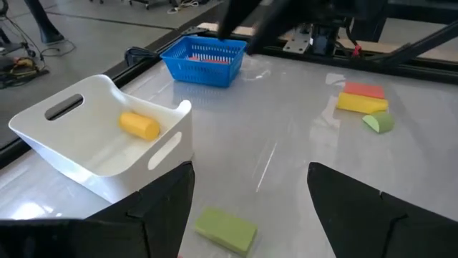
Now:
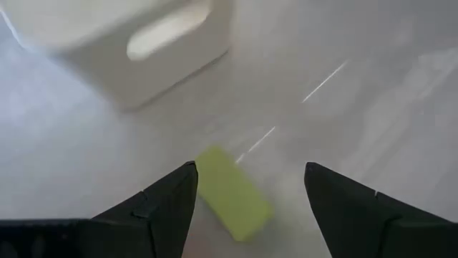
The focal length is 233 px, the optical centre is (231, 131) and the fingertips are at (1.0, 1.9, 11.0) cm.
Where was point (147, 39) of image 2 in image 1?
[154, 158]
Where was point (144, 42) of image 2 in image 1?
[154, 160]
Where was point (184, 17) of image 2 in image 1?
[170, 143]
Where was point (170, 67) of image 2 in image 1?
[165, 172]
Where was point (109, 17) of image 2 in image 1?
[140, 151]
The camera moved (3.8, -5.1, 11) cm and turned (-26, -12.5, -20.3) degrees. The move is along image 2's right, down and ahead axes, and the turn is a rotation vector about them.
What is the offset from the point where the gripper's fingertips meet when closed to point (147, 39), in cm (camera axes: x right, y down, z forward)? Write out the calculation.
Match in image 1: (154, 158)
Lens distortion: small
With the camera's turn undone = (154, 158) rotated by (26, 12.5, 20.3) degrees = (218, 31)
Parallax in x = 218 - 147 = 71 px
Pixels from centre = 218 - 231 = -13 px
Depth = (focal length * move right - pixels from centre * move ahead) / parallax = (233 * 3.8 - (-13) * 11) / 71 = (885.4 - (-143)) / 71 = 1028.4 / 71 = 14.5 cm
Right of the camera = (x - centre x) * depth / focal length = (147 - 231) * 14.5 / 233 = -5.2 cm
Down from the camera = (y - centre y) * depth / focal length = (39 - 131) * 14.5 / 233 = -5.7 cm
Offset = (right, down, depth) - fingertips = (-5.2, -5.7, 14.5) - (1.0, 1.9, 11.0) = (-6.2, -7.6, 3.5) cm
Between the fingers? no
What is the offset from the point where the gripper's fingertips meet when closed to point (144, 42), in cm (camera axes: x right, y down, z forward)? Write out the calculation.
Match in image 1: (154, 160)
Lens distortion: small
With the camera's turn undone = (154, 160) rotated by (26, 12.5, 20.3) degrees = (218, 33)
Parallax in x = 218 - 144 = 74 px
Pixels from centre = 218 - 231 = -13 px
Depth = (focal length * move right - pixels from centre * move ahead) / parallax = (233 * 3.8 - (-13) * 11) / 74 = (885.4 - (-143)) / 74 = 1028.4 / 74 = 13.9 cm
Right of the camera = (x - centre x) * depth / focal length = (144 - 231) * 13.9 / 233 = -5.2 cm
Down from the camera = (y - centre y) * depth / focal length = (42 - 131) * 13.9 / 233 = -5.3 cm
Offset = (right, down, depth) - fingertips = (-5.2, -5.3, 13.9) - (1.0, 1.9, 11.0) = (-6.2, -7.2, 2.9) cm
Between the fingers? no
